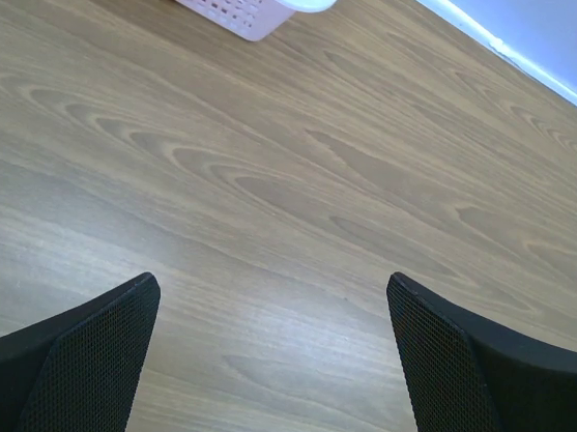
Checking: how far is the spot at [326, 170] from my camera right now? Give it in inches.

Its depth is about 15.4 inches.

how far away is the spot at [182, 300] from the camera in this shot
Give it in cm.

The spot at [182, 300] sits about 31.6 centimeters away.

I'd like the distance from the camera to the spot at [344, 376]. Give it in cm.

35.0 centimeters, roughly.

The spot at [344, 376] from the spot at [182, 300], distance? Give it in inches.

It comes to 6.1 inches.

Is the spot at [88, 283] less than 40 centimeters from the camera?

Yes

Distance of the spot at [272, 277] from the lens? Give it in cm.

The camera is 34.7 centimeters from the spot at [272, 277].

